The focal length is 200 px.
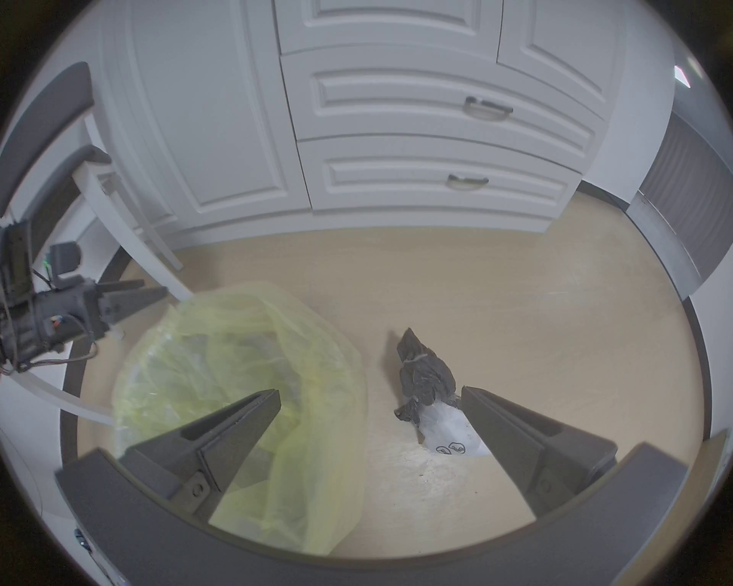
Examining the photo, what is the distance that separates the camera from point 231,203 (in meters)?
0.448

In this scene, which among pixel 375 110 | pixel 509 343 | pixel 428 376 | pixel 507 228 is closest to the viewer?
pixel 428 376

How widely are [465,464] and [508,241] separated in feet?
1.988

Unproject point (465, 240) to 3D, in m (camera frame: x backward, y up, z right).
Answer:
(-0.533, 0.153, 0.291)

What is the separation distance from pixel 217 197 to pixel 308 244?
296mm

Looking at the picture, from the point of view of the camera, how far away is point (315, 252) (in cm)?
52.0

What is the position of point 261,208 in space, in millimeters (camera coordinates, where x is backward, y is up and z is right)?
(-476, 229, -286)

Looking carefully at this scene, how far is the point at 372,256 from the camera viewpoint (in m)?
0.506

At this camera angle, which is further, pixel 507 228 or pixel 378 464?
pixel 507 228

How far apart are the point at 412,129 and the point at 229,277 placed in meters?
0.579

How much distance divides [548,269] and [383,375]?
585 mm

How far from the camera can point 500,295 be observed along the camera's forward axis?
1.407 feet

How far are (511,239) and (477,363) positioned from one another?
0.447 metres

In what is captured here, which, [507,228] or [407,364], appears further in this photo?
[507,228]

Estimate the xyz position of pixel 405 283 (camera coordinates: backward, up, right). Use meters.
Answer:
(-0.455, 0.023, 0.091)

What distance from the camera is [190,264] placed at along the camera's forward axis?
523 millimetres

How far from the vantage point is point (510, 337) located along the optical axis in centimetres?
37.0

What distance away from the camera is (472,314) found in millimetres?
405

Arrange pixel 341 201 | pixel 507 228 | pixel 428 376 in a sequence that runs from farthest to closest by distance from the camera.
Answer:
pixel 507 228
pixel 341 201
pixel 428 376

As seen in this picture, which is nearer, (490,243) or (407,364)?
(407,364)

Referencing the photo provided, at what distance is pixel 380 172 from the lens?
415 mm

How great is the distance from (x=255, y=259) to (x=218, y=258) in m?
0.147

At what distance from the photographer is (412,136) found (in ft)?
1.125
